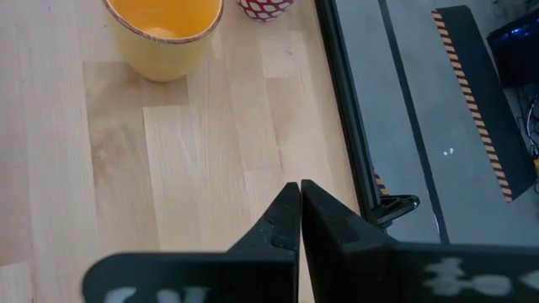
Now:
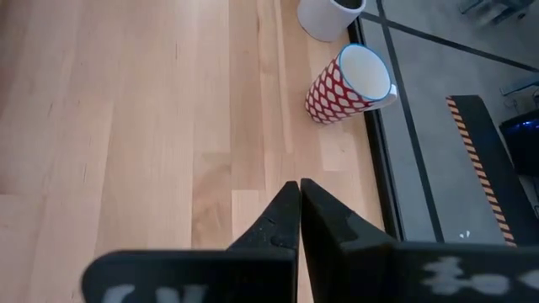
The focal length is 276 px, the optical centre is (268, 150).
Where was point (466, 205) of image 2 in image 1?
[450, 124]
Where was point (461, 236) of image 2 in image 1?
[445, 153]
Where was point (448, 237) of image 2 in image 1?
[432, 158]
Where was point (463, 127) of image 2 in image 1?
[449, 42]
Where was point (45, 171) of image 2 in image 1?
out of view
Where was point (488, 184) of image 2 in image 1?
[472, 100]
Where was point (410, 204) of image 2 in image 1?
[394, 128]
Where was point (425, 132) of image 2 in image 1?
[409, 51]
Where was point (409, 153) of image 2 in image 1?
[392, 76]
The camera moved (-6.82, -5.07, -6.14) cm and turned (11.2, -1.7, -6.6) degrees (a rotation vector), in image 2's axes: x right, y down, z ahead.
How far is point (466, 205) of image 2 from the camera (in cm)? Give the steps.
Same point in image 1: (450, 124)
Lens distortion: small
Corrected for the turn = (450, 124) rotated by (-11.2, 1.7, 6.6) degrees = (462, 200)
Parallax in y = 200 - 205 = -5 px, too small to triangulate
Estimated depth ≈ 177.9 cm
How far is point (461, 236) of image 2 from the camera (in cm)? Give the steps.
Same point in image 1: (445, 153)
Lens distortion: small
Corrected for the turn = (445, 153) rotated by (-11.2, 1.7, 6.6) degrees = (457, 230)
Parallax in y = 230 - 236 = -6 px, too small to triangulate
Estimated depth ≈ 167.2 cm
